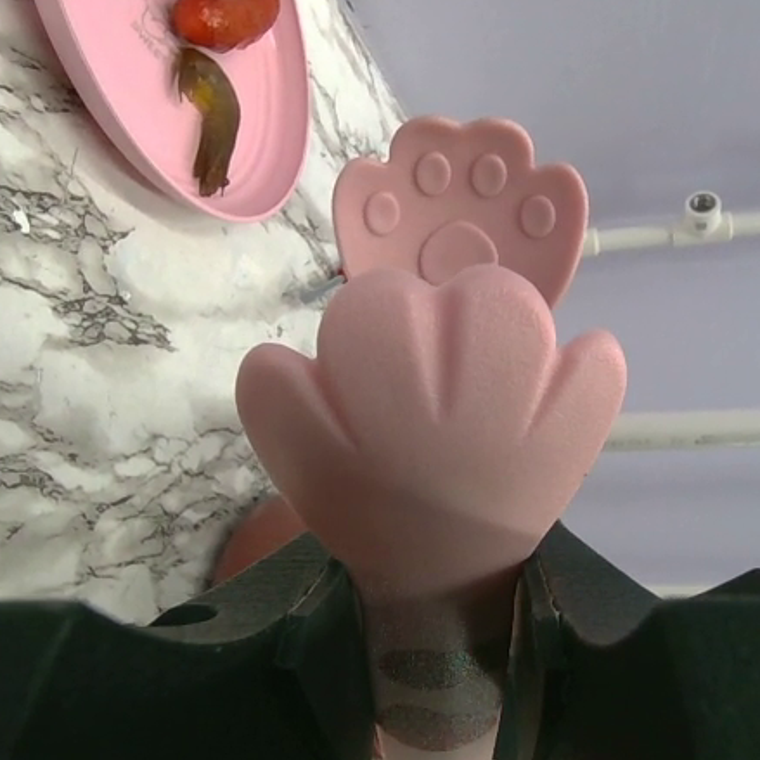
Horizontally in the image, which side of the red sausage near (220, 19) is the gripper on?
right
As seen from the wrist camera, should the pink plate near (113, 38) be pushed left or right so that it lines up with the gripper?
right
